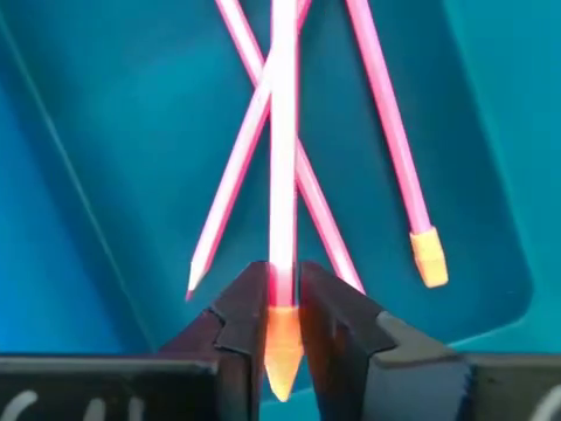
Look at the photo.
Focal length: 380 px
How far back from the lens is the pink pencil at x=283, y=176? ~4.3 in
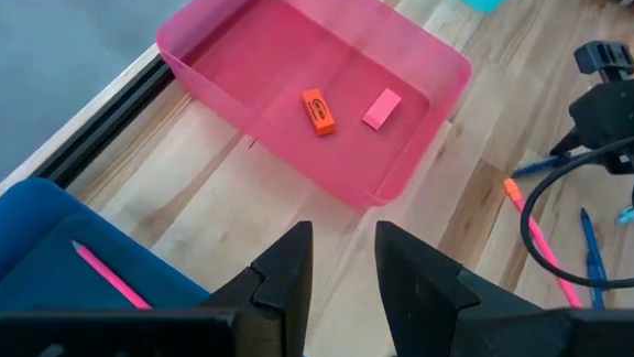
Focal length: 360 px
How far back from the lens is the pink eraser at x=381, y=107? ~15.3 in
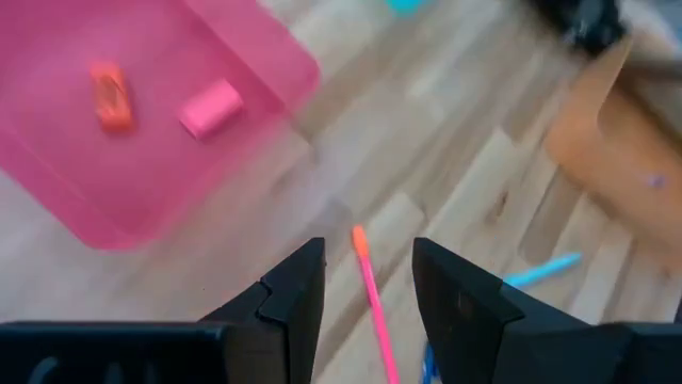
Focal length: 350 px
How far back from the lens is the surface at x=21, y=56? ~9.9 in
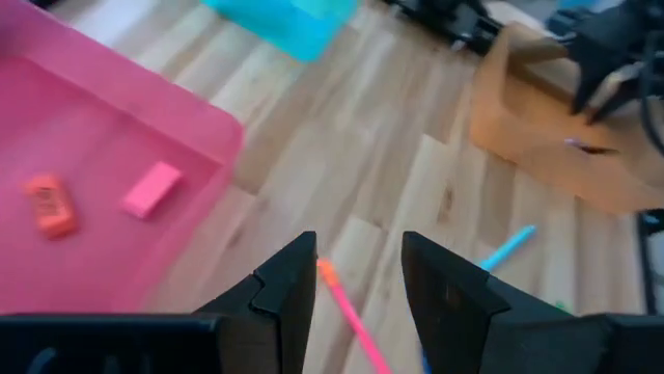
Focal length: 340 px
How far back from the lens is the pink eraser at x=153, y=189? ~11.1 in
